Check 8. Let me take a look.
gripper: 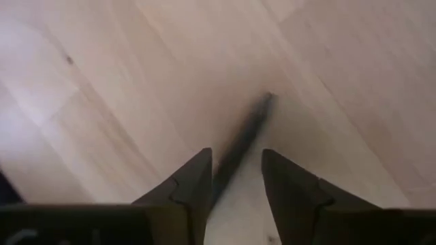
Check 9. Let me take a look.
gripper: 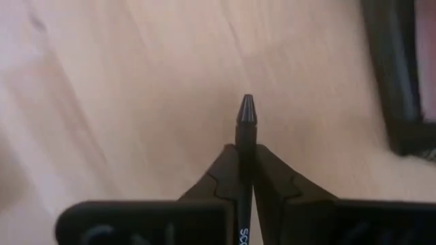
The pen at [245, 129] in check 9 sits 86mm from the camera.
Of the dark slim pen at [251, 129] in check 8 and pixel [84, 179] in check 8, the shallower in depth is the dark slim pen at [251, 129] in check 8.
